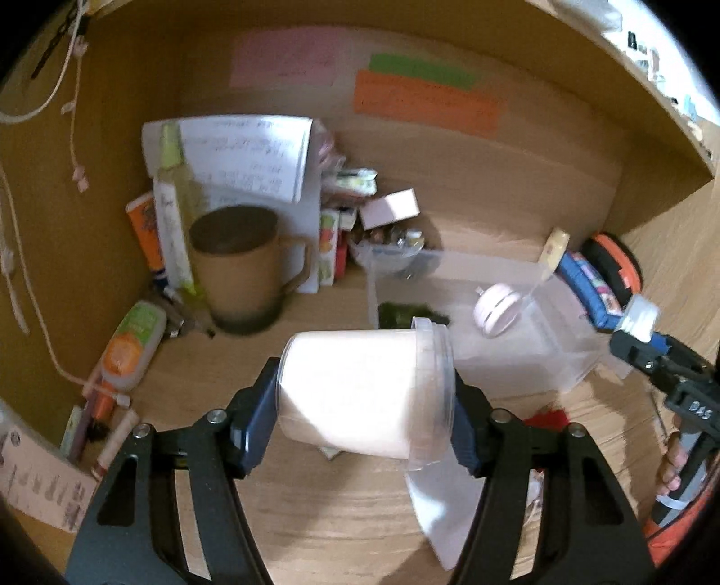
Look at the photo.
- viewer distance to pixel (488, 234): 43.0 cm
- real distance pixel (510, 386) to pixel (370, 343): 20.5 cm
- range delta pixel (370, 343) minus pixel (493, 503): 6.0 cm
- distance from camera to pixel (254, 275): 23.7 cm
